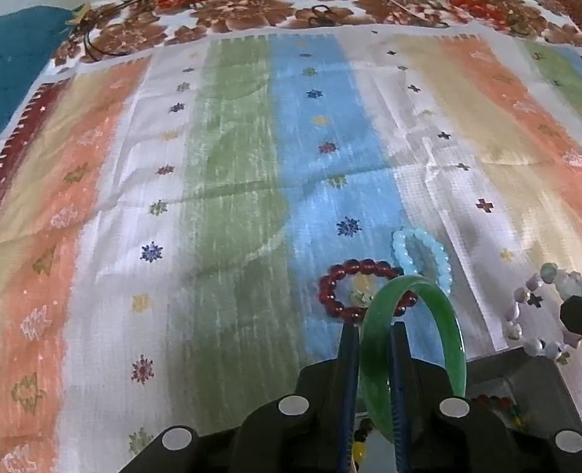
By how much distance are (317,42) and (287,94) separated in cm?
18.5

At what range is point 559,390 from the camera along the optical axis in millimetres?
173

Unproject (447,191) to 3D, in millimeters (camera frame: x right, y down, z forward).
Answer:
(159, -47, 360)

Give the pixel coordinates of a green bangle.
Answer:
(447, 323)

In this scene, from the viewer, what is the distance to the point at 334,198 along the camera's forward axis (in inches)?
14.50

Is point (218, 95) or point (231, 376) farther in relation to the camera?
point (218, 95)

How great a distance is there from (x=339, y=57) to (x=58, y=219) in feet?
1.527

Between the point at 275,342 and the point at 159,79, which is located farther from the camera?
the point at 159,79

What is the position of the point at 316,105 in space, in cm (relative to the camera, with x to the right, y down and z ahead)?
(2.9, -17.1, 47.0)

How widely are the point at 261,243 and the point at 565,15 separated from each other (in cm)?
100.7

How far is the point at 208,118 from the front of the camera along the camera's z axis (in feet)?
1.524

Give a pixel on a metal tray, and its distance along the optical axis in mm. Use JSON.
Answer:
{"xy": [542, 379], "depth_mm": 190}

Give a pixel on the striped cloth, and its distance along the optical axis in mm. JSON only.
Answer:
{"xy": [243, 183], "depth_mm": 392}

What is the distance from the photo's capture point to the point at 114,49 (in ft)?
2.158

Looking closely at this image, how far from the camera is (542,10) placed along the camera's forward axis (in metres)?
0.679

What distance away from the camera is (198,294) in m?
0.310

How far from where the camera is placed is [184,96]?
50.1 centimetres

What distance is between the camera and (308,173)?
1.288ft

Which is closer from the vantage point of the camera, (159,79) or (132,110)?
(132,110)

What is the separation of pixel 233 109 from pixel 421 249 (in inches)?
11.99
